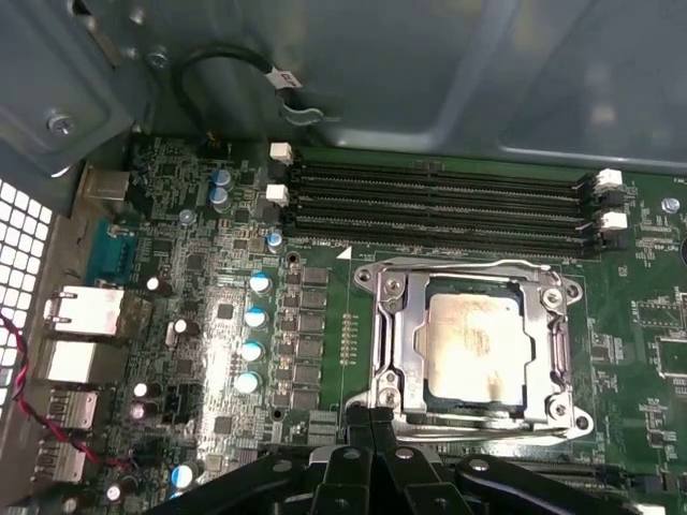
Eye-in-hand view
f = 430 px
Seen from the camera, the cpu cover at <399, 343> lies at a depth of 17.6 centimeters.
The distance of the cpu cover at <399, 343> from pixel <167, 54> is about 14.1 centimeters.
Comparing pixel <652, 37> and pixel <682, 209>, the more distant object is pixel <682, 209>.
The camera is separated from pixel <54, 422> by 15.4 centimeters.
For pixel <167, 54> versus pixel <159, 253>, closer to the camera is pixel <167, 54>.
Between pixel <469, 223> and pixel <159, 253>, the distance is 14.0 centimeters.
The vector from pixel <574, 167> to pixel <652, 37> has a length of 8.0 centimeters.
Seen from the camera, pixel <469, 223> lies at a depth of 19.5 centimeters.
